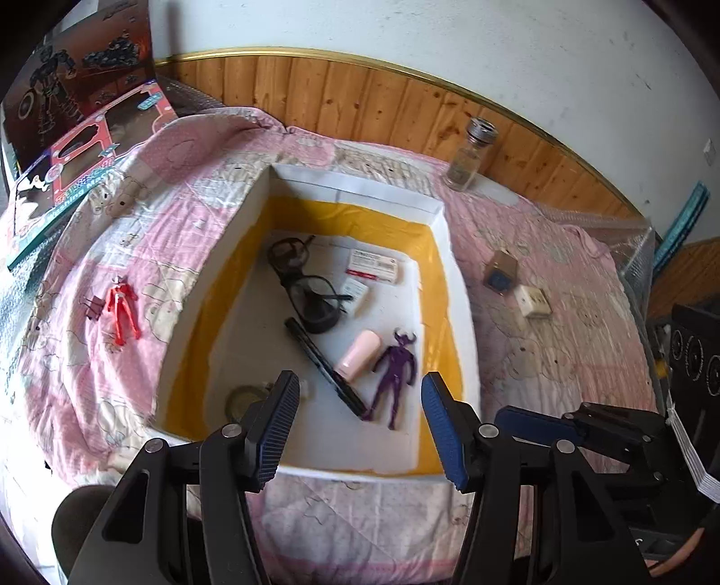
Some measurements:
Input: Compare the depth of the spot at pixel (x=539, y=493) and the spot at pixel (x=286, y=326); which is closer to the camera? Answer in a sentence.
Output: The nearer one is the spot at pixel (x=539, y=493).
Input: What depth would a depth sensor at the camera report for the spot at pixel (x=564, y=167) (cm)? Answer in a sentence.
Output: The spot at pixel (x=564, y=167) sits about 54.4 cm away.
Input: I need the actual distance from the spot at pixel (x=564, y=167) to the spot at pixel (x=486, y=97), not the on-screen one. In cm, please. Tell me briefly.
Output: About 30.2 cm.
Input: How far back from the lens is the spot at pixel (x=231, y=227) (cm)? Answer in a sentence.
Output: It's roughly 22.7 cm from the lens.
